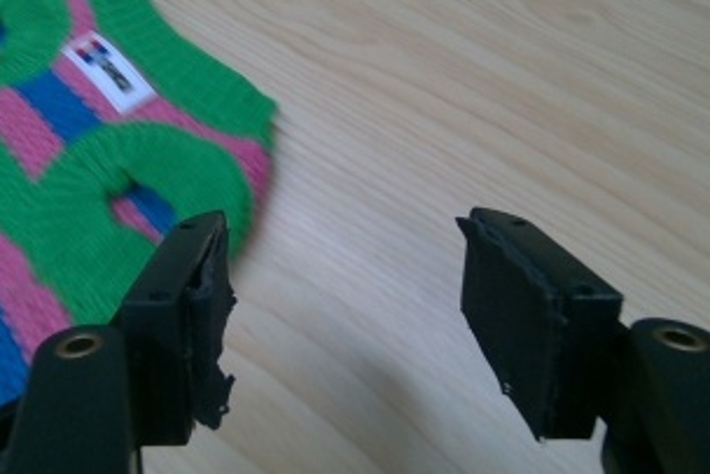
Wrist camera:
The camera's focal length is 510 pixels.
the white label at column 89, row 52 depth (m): 0.189
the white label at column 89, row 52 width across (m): 0.016
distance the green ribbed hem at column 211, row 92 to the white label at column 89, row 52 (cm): 5.1
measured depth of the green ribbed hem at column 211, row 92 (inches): 7.1
